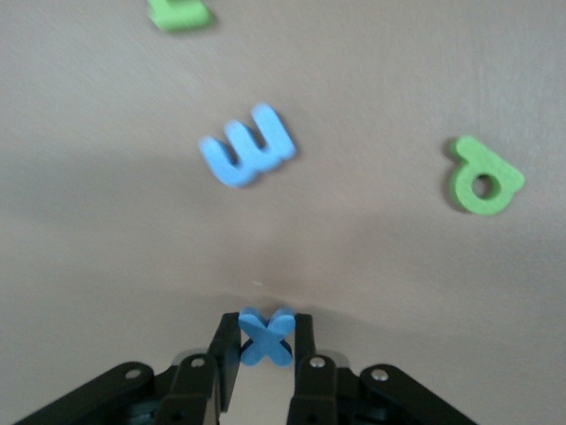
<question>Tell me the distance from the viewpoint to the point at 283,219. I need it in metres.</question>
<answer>0.166 m</answer>
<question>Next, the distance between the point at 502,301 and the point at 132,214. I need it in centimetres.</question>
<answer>17.5 cm</answer>
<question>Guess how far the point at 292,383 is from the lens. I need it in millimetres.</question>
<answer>177 mm</answer>
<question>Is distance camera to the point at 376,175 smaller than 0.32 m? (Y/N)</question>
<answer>Y</answer>
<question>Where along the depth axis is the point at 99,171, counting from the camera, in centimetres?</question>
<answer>17.3 cm</answer>
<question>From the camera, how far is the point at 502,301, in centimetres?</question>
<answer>15.9 cm</answer>
